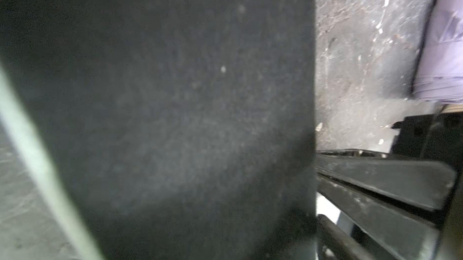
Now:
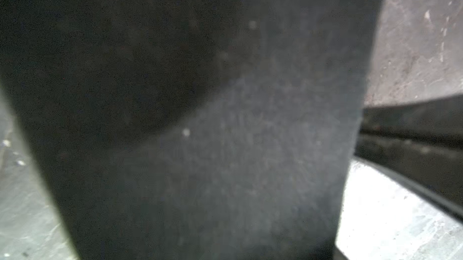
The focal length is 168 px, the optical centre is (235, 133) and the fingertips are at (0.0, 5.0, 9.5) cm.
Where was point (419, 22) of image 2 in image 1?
[355, 60]
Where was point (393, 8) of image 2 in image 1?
[345, 45]
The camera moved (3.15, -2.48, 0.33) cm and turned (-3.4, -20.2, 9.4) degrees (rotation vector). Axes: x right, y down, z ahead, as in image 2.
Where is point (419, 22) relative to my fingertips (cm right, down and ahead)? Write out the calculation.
Match in image 1: (355, 60)
Lens distortion: small
Without the rotation = (355, 60) rotated by (3.4, 20.2, -9.4) degrees = (465, -22)
Disparity in x = 465 - 419 = 46 px
Pixels from centre = 465 - 235 = 230 px
Depth = (focal length · move right - pixels from centre · move ahead) / disparity = (168 · 3.15 - 230 · 0.33) / 46 = (529.2 - 75.9) / 46 = 453.3 / 46 = 9.9 cm
Right of the camera ≈ 11.0 cm
Down from the camera ≈ -6.1 cm
Offset = (right, down, depth) - fingertips = (11.0, -6.1, 9.9) - (0.0, 5.0, 9.5) = (11.0, -11.1, 0.4) cm
Is that point where the fingertips would close? no
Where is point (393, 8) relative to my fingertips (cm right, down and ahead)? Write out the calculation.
Match in image 1: (345, 45)
Lens distortion: small
Without the rotation = (345, 45) rotated by (3.4, 20.2, -9.4) degrees = (442, -37)
Disparity in x = 442 - 393 = 49 px
Pixels from centre = 442 - 235 = 207 px
Depth = (focal length · move right - pixels from centre · move ahead) / disparity = (168 · 3.15 - 207 · 0.33) / 49 = (529.2 - 68.31) / 49 = 460.89 / 49 = 9.4 cm
Right of the camera ≈ 8.9 cm
Down from the camera ≈ -6.6 cm
Offset = (right, down, depth) - fingertips = (8.9, -6.6, 9.4) - (0.0, 5.0, 9.5) = (8.9, -11.6, -0.1) cm
Is that point where the fingertips would close? no
